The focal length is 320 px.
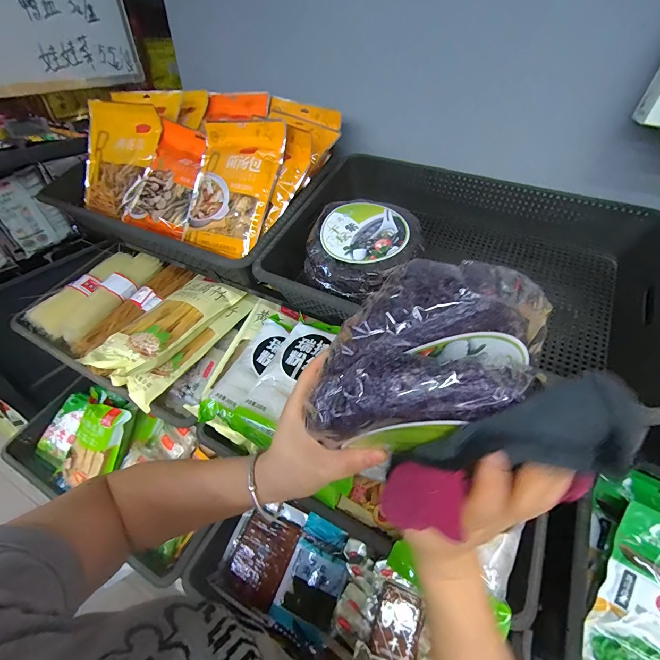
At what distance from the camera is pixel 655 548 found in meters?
0.424

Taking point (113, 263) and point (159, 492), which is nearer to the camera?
point (159, 492)

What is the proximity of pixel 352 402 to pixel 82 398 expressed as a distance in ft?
3.331

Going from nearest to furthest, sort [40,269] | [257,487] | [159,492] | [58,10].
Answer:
[257,487] < [159,492] < [58,10] < [40,269]

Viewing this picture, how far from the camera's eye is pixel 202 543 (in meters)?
0.687

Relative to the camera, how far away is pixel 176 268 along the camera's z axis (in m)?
0.859

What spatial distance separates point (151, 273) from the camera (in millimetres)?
846

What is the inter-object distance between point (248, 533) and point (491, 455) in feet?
2.394

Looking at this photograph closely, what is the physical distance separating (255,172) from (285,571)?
2.678 ft

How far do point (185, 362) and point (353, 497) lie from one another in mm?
402

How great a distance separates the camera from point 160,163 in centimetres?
70.1

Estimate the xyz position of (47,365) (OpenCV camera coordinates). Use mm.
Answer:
(-783, 99, 900)

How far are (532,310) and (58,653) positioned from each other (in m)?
0.353

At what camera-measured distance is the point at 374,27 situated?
1.372 m

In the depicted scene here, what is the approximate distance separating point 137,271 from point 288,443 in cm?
78.2

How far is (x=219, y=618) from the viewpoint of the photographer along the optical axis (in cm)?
27.0

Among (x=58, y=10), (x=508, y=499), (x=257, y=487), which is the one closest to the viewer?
(x=508, y=499)

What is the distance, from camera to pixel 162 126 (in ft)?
2.346

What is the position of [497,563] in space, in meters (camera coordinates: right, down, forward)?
(0.226, 0.315, 0.438)

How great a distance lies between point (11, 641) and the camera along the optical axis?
17.7 cm

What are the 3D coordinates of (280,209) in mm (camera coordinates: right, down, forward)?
(-94, -227, 612)

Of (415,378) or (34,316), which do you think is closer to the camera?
(415,378)

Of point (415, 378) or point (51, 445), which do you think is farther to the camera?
point (51, 445)
